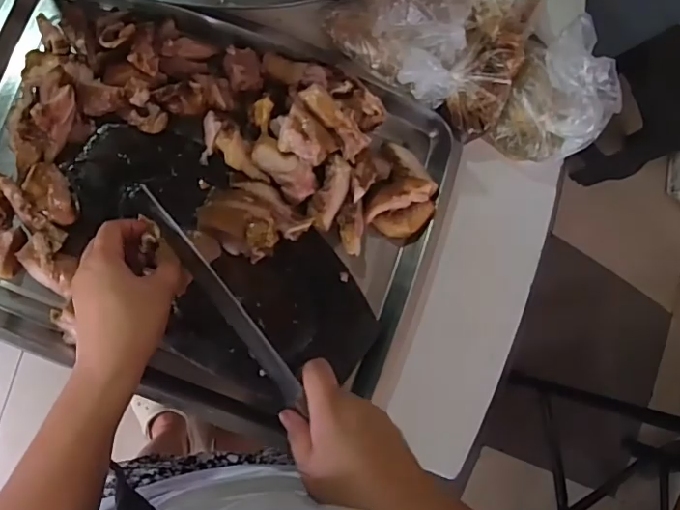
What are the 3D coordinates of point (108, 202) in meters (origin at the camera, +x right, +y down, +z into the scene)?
(-0.188, -0.045, 0.459)

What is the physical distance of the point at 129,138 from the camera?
0.469 m

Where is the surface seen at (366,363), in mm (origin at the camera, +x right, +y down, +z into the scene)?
(25, 93, 517)

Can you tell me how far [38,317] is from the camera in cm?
45.0

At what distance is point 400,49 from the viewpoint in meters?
0.489

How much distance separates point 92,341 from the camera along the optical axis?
1.189ft

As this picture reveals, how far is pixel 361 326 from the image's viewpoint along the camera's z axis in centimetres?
51.4

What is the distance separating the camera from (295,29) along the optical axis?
1.737 ft

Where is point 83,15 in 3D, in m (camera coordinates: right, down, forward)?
(-0.208, -0.219, 0.457)

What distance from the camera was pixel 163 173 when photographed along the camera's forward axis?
18.65 inches

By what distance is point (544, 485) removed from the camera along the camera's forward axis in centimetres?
143.1

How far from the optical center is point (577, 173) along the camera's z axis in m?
1.501
